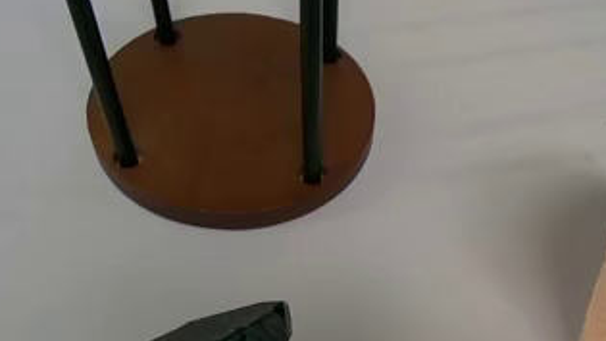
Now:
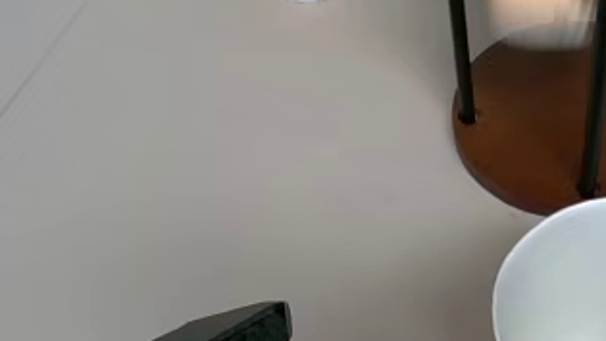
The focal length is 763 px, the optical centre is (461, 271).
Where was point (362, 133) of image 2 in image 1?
[454, 47]
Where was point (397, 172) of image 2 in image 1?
[482, 90]
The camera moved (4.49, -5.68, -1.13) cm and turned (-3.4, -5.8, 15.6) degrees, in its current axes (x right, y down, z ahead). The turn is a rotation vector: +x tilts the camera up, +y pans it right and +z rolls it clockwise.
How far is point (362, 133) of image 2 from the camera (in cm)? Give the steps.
Same point in image 1: (454, 47)
Lens distortion: small
With the camera's turn undone = (454, 47) rotated by (3.4, 5.8, -15.6) degrees = (464, -3)
Shift in y = -3 - 133 = -136 px
Pixels from centre = -3 - 271 = -274 px
Depth = (focal length * move down - pixels from centre * move ahead) / shift = (763 * (-5.68) - (-274) * (-1.13)) / (-136) = (-4333.84 - 309.62) / (-136) = -4643.46 / (-136) = 34.1 cm
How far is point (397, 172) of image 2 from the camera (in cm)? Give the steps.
Same point in image 1: (482, 90)
Lens distortion: small
With the camera's turn undone = (482, 90) rotated by (3.4, 5.8, -15.6) degrees = (503, 31)
Shift in y = 31 - 172 = -141 px
Pixels from centre = 31 - 271 = -240 px
Depth = (focal length * move down - pixels from centre * move ahead) / shift = (763 * (-5.68) - (-240) * (-1.13)) / (-141) = (-4333.84 - 271.2) / (-141) = -4605.04 / (-141) = 32.7 cm
